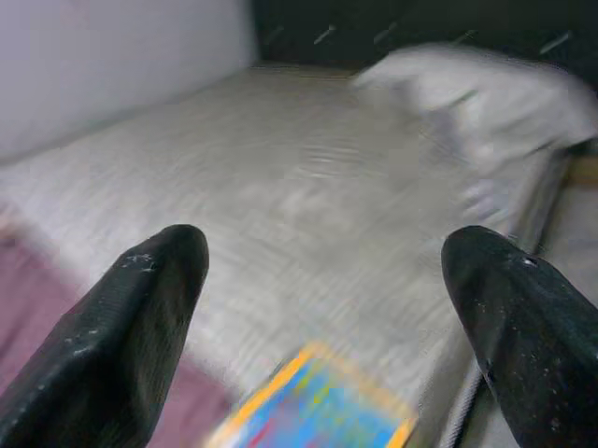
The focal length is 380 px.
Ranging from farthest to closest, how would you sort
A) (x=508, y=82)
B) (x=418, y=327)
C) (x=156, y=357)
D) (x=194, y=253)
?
(x=508, y=82) > (x=418, y=327) > (x=194, y=253) > (x=156, y=357)

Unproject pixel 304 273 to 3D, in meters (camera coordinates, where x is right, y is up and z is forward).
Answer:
(0.002, -0.085, 0.662)

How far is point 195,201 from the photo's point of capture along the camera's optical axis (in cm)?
88.7

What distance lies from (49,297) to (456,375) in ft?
2.126

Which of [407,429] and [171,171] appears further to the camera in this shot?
[171,171]

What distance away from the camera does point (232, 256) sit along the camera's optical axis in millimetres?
717

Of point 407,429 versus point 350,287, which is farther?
point 350,287

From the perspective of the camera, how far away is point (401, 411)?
1.491ft

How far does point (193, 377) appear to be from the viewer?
500 mm

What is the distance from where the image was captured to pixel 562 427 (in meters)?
0.061

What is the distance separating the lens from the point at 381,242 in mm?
711

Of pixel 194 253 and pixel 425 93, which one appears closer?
pixel 194 253

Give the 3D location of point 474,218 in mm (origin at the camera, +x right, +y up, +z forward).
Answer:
(335, 13, 743)

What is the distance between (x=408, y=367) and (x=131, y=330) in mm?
503

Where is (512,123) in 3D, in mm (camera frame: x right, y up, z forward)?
(495, 240, 894)

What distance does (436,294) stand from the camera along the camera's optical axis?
59.7 cm

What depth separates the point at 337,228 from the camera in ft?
2.485

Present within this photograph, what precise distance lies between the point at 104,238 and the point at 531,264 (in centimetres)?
86.0

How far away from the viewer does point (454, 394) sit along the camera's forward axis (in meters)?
0.510

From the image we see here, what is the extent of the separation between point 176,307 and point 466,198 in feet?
2.667

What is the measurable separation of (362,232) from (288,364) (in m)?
0.320

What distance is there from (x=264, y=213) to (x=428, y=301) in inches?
15.25

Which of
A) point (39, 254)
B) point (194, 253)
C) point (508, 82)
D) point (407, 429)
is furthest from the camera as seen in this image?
point (508, 82)
